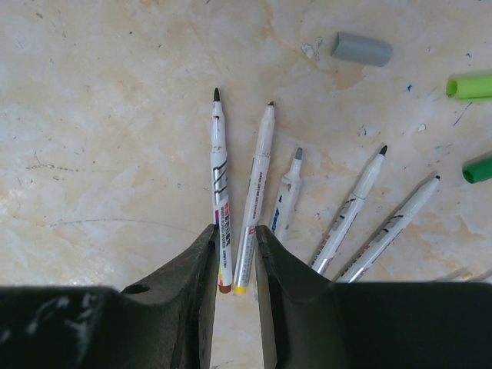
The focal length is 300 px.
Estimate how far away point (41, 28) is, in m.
0.162
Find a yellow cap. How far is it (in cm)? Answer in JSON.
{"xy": [240, 291], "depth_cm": 20.8}
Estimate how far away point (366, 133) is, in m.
0.183
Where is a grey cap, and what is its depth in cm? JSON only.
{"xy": [357, 49], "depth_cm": 15.8}
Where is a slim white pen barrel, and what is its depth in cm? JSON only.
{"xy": [364, 260], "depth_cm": 20.3}
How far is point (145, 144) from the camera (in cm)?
18.3
